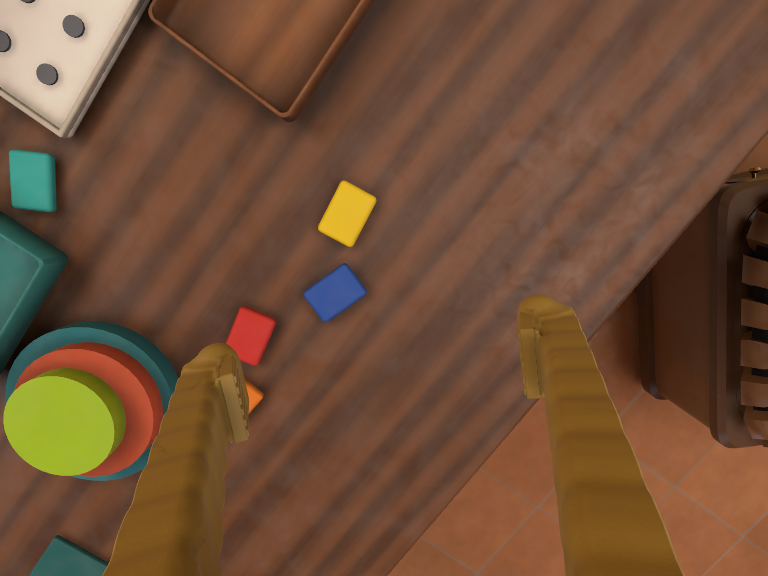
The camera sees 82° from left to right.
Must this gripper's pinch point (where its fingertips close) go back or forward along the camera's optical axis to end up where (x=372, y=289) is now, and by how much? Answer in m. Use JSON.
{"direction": "forward", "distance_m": 0.274}

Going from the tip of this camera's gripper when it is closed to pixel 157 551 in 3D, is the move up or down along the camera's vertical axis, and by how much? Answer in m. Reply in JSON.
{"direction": "down", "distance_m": 0.020}

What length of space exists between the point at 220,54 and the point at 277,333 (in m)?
0.301

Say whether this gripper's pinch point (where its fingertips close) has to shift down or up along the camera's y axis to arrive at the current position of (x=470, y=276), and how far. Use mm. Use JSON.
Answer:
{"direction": "up", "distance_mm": 48}

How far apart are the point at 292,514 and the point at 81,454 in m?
0.252

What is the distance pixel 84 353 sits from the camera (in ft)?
1.535

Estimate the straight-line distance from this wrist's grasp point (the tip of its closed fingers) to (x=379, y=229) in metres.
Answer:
0.279

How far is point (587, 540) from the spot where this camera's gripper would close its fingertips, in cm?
15.7

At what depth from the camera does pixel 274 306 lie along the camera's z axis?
1.665ft

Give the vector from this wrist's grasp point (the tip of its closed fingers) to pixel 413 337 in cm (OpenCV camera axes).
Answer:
(3.6, 2.3, 28.6)

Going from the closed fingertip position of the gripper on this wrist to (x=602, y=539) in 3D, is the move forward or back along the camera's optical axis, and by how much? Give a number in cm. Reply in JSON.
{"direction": "back", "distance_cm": 15.3}

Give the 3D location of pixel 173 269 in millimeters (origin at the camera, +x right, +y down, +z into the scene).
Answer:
(-238, -21, 497)

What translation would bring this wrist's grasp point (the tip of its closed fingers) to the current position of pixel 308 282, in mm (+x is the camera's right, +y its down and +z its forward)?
(-85, -42, 271)

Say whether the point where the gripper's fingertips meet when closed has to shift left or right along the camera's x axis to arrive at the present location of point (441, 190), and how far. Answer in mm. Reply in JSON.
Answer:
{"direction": "right", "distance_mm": 65}

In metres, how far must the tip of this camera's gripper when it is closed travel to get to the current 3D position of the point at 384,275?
0.275

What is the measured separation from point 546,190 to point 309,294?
287mm

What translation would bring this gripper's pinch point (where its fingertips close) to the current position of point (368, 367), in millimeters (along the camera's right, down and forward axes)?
(-17, 59, 293)

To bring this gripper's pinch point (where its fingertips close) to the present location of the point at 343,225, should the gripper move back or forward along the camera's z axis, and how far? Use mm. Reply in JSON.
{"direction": "forward", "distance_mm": 247}

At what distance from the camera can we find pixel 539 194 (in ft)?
1.594

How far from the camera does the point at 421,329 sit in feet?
1.691
